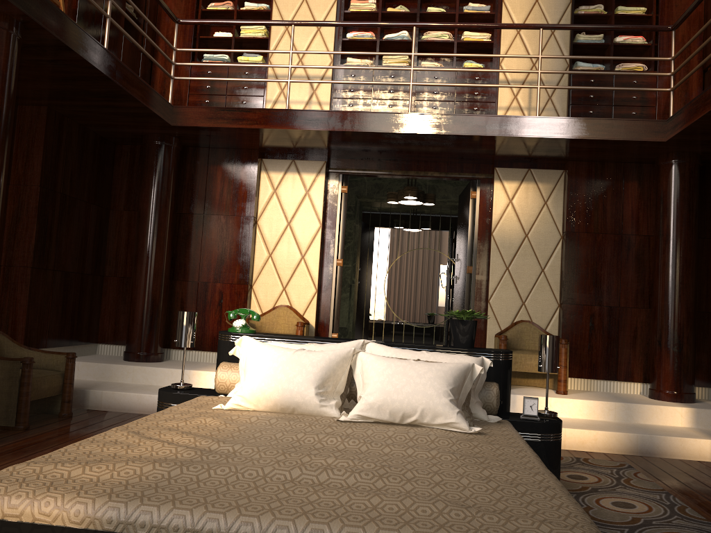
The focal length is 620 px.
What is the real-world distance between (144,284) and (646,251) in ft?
13.8

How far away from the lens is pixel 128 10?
5470 millimetres

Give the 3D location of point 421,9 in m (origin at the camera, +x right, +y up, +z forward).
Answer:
(0.63, 2.49, 5.95)

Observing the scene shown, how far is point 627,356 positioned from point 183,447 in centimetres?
428

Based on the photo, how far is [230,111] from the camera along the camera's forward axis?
4902 millimetres

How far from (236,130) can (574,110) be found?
9.64ft

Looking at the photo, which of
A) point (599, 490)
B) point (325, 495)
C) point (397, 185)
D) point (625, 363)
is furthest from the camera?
point (397, 185)

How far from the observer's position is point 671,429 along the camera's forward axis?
422cm

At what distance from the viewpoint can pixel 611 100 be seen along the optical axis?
17.7 ft

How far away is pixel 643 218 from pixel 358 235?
3.20 metres

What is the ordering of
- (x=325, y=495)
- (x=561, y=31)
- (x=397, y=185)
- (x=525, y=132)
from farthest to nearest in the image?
(x=397, y=185), (x=561, y=31), (x=525, y=132), (x=325, y=495)

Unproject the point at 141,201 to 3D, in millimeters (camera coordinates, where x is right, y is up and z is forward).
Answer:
(-1811, 551, 5223)

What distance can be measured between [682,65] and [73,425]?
15.8 ft

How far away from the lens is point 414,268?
24.0ft

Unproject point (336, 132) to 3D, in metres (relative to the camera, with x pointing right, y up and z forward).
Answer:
(-0.15, 1.06, 4.84)

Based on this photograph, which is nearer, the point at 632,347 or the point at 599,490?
the point at 599,490

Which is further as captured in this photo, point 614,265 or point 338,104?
point 338,104

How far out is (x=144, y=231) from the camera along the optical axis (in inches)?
204

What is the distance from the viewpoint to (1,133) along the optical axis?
10.3 ft

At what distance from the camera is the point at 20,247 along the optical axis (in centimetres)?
456

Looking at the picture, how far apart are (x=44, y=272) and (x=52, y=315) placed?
1.19 ft

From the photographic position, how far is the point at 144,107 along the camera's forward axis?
450cm
